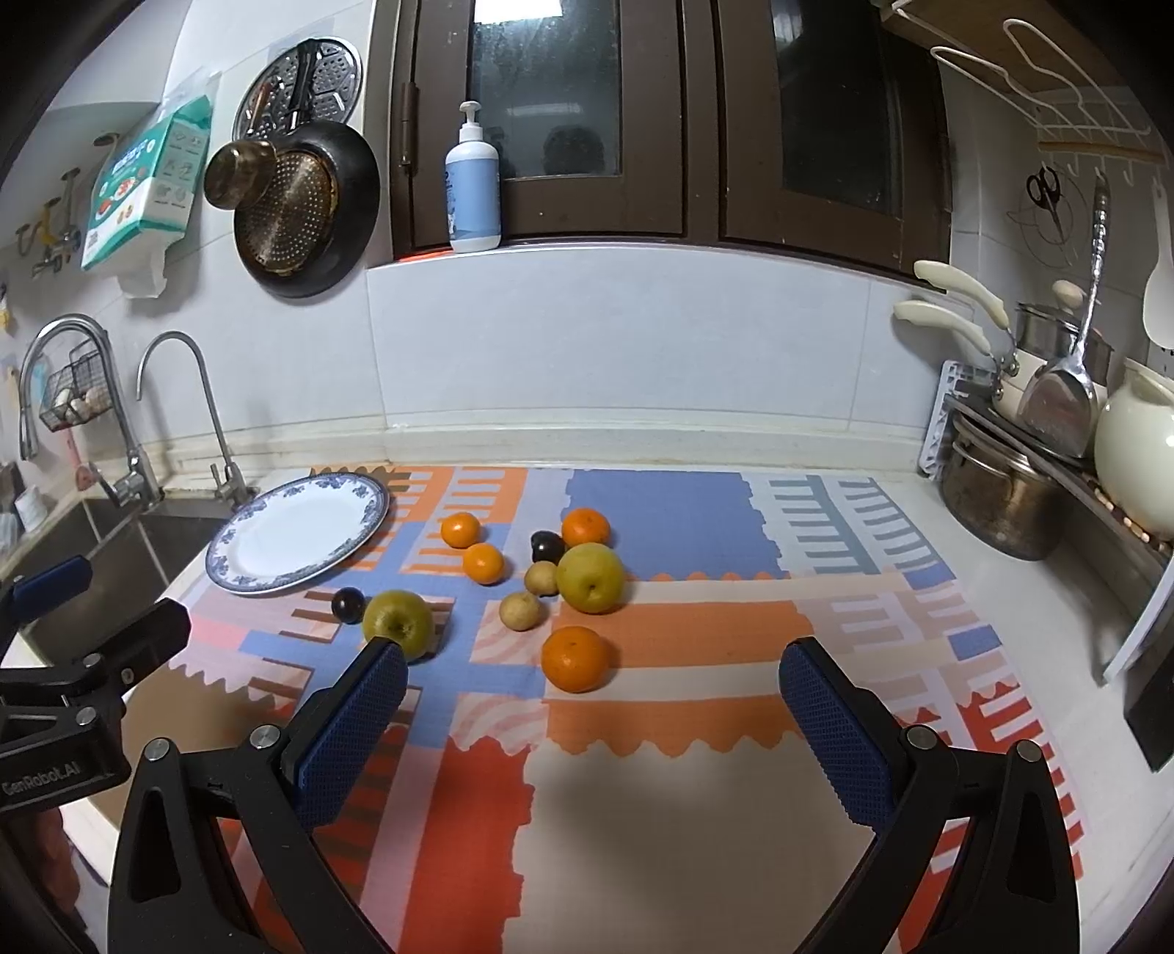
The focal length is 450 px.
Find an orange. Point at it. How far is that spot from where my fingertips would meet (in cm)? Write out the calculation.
Where the fingertips would meet: at (597, 629), depth ≈ 12.9 cm
Orange: at (577, 660), depth ≈ 24.5 cm
Ahead = object depth - fingertip depth = 24.5 - 12.9 = 11.6 cm
Right of the fingertips ≈ -1.1 cm
Down from the fingertips ≈ 5.2 cm
Straight-line distance = √(ahead² + right² + down²) = √(11.6² + (-1.1)² + 5.2²) = 12.8 cm
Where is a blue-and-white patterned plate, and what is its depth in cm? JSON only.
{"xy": [307, 525], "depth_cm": 40.9}
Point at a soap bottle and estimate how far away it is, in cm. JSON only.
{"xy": [470, 164], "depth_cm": 36.7}
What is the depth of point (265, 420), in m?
0.521
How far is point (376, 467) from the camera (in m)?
0.504
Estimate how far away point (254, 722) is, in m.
0.210
